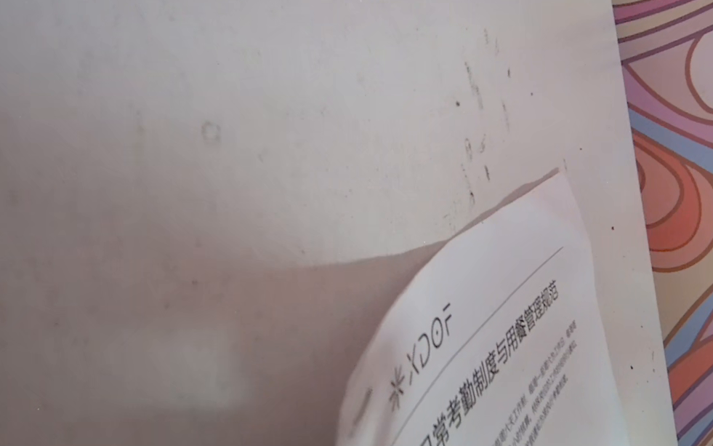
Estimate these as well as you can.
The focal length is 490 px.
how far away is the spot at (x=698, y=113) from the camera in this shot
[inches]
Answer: 16.6 in.
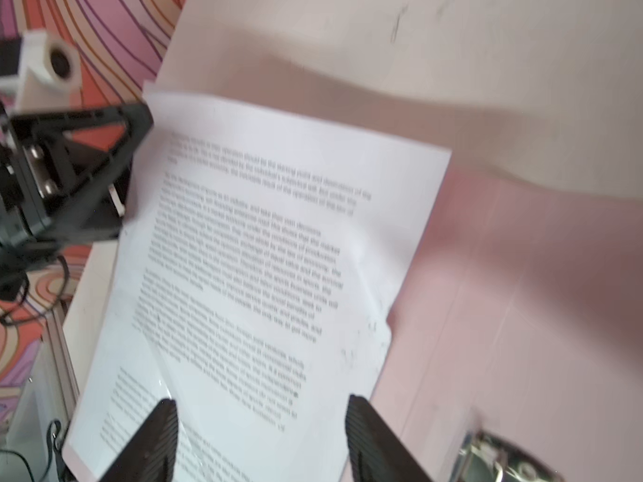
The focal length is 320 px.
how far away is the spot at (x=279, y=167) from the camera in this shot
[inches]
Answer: 7.5 in.
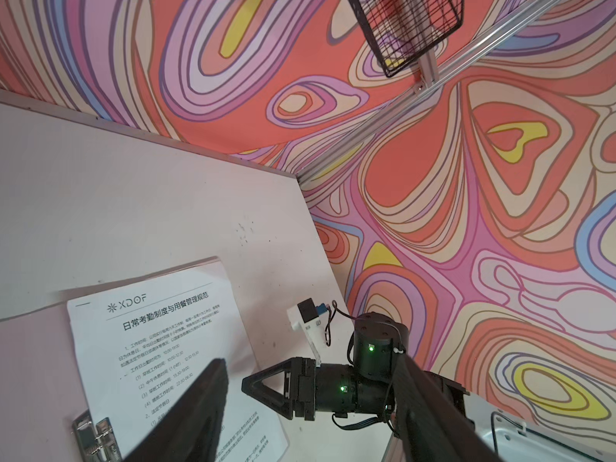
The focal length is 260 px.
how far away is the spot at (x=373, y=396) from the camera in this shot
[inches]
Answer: 13.3 in.
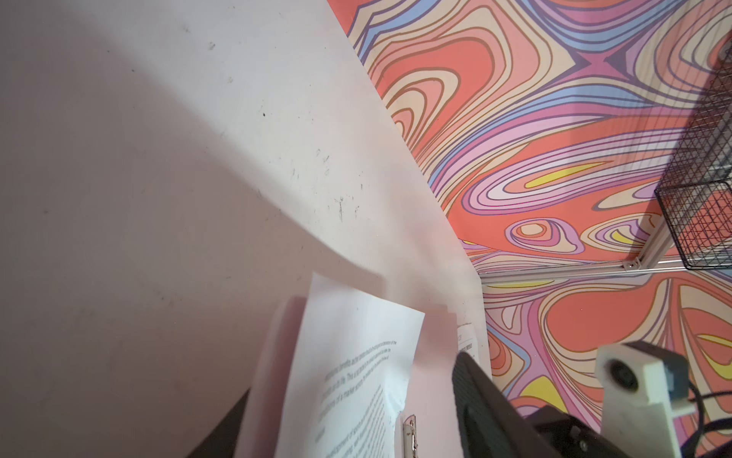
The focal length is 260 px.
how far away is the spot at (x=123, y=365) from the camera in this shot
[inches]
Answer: 3.8 in.
